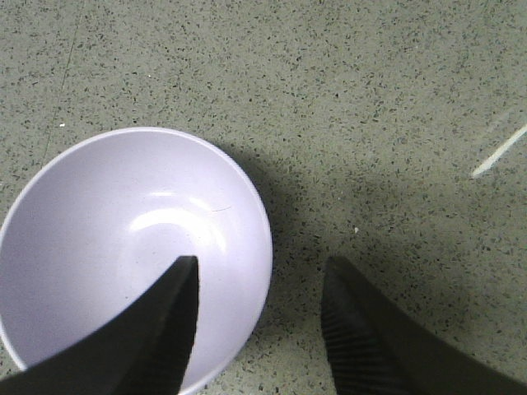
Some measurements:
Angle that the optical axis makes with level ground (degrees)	73
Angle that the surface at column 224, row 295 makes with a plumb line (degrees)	40
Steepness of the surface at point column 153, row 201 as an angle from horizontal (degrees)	32
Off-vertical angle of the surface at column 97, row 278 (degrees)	56
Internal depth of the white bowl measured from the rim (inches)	1.9
